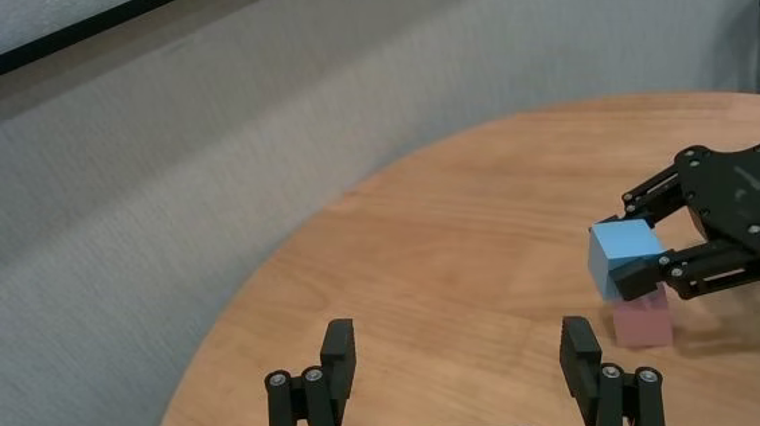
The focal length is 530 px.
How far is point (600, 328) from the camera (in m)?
0.328
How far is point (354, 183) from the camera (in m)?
0.580
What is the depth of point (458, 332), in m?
0.362
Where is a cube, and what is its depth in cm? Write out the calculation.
Location: (623, 241)
Edge pixels: (593, 276), (643, 220)
Size in the image = √((643 - 593)² + (276 - 220)²) = 75 px
Real size ≈ 4.1 cm
Distance from the camera = focal length × real size / size in the image = 530 × 4.1 / 75 = 29.0 cm
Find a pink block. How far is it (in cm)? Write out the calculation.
Location: (643, 321)
Edge pixels: (613, 322), (669, 314)
Size in the image = √((669 - 613)² + (322 - 314)²) = 57 px
Real size ≈ 3.0 cm
Distance from the camera = focal length × real size / size in the image = 530 × 3.0 / 57 = 27.9 cm
